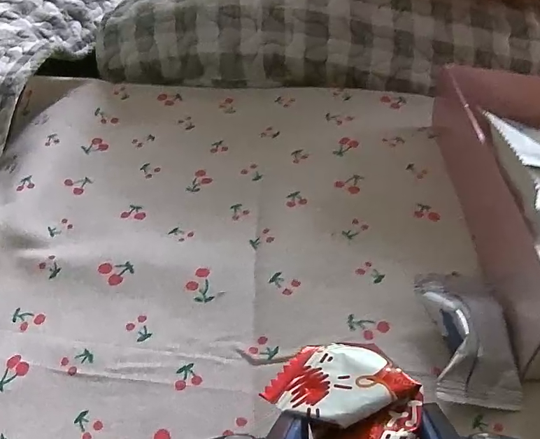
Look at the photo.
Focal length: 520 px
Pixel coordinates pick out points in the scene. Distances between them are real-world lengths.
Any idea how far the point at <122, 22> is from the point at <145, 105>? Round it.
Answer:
Approximately 3 inches
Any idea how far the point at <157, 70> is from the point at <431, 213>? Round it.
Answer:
Approximately 8 inches
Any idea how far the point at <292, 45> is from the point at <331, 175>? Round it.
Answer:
Approximately 5 inches
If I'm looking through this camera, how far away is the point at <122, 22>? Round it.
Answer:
Approximately 14 inches
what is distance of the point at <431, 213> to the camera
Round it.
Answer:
Approximately 10 inches
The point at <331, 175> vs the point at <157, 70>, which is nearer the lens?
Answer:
The point at <331, 175>
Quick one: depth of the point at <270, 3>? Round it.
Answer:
Approximately 13 inches
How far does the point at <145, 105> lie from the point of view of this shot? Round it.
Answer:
Approximately 13 inches
